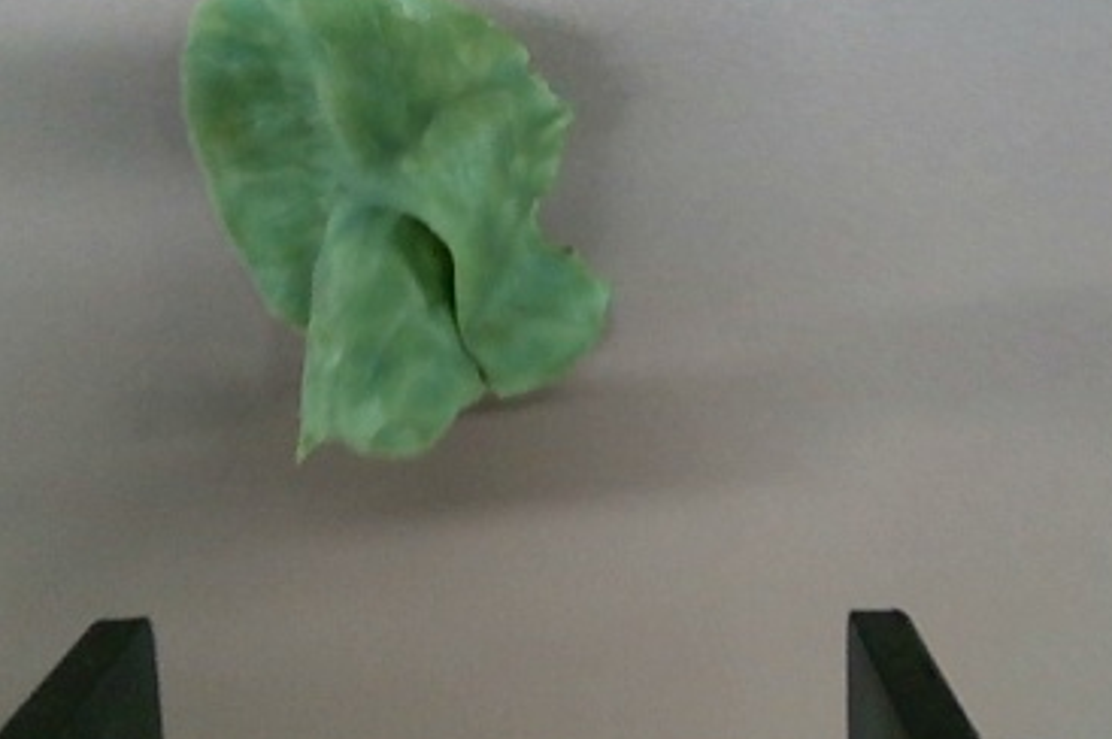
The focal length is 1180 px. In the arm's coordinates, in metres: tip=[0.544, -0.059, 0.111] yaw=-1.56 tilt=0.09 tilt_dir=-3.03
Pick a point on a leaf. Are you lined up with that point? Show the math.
Leaf: pixel (377, 128)
Where the gripper would land: (525, 384)
Offset right in the image ≈ -0.030 m
Offset up in the image ≈ 0.056 m
Image right, in the arm's axes = (cos(yaw), sin(yaw)) = (cos(-1.56), sin(-1.56)) = (0.011, -1.000)
Image up, in the arm's axes = (-sin(yaw), cos(yaw)) = (1.000, 0.011)
Move = offset right × image right + offset up × image up = -0.030 × (0.011, -1.000) + 0.056 × (1.000, 0.011) = (0.056, 0.031) m
Goal = tip + move = (0.544, -0.059) + (0.056, 0.031) = (0.600, -0.028) m
Distance to move = √(0.056² + 0.031²) = 0.064 m
Lined up (within 0.02 m)? 0.064 ≥ 0.02, so no
